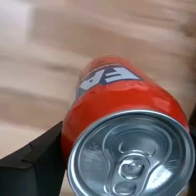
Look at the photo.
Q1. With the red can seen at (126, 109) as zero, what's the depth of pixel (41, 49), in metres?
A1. 0.111 m

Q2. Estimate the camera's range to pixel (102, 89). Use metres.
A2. 0.080 m

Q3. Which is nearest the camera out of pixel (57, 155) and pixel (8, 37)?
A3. pixel (57, 155)

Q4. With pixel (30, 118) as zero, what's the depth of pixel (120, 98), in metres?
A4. -0.132 m

